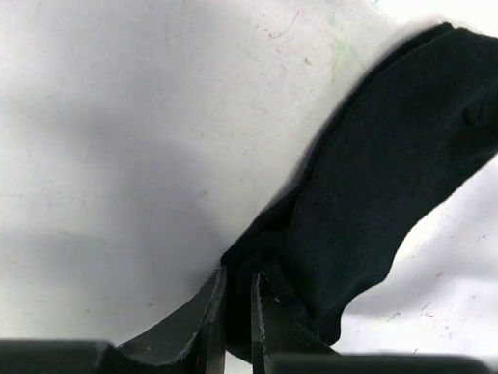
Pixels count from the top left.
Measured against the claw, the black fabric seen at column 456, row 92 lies right.
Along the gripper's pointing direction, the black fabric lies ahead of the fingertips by 59 mm.
